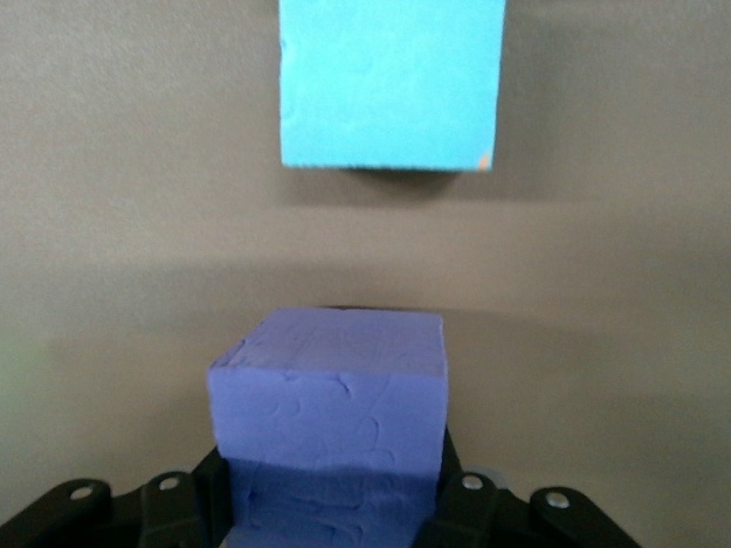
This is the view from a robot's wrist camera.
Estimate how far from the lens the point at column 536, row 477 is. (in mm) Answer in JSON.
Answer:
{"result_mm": 204}
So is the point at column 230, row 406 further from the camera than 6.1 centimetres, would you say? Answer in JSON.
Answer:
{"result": true}
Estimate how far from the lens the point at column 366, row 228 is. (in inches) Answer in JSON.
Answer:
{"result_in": 7.2}
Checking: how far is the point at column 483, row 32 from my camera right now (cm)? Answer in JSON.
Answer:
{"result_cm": 11.3}
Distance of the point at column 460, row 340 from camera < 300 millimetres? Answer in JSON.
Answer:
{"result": true}
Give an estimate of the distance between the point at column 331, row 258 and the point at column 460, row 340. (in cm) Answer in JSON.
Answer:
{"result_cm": 6.4}
